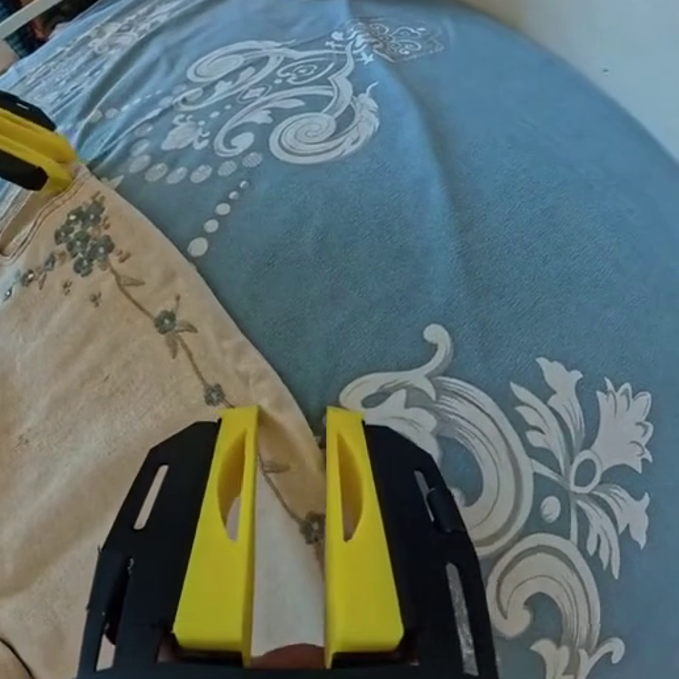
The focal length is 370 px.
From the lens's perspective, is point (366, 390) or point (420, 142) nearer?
point (366, 390)

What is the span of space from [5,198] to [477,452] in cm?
49.3

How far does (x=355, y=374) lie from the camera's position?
0.691ft

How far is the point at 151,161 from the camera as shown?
286 mm

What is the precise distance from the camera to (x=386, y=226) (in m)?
0.247

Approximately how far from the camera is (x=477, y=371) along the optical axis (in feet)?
0.688

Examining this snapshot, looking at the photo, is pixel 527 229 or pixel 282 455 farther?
pixel 527 229

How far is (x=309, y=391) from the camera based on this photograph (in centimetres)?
20.7

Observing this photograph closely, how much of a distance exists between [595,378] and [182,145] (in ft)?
1.184

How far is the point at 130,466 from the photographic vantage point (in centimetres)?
18.3

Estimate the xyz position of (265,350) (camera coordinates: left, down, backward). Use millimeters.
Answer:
(44, 6, -217)

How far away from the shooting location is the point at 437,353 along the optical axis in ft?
0.702

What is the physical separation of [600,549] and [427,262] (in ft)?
0.681

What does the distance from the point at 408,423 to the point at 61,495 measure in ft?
0.730

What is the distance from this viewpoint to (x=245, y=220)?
0.254 m

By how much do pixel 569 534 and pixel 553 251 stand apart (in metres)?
0.183

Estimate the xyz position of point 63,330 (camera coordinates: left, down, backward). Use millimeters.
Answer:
(188, -15, -213)

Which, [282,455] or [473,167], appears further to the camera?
[473,167]

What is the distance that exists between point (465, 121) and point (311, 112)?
0.420ft

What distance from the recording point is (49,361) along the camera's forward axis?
0.207 m

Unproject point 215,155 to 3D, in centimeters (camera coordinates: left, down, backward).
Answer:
(9.6, -15.6, -28.2)
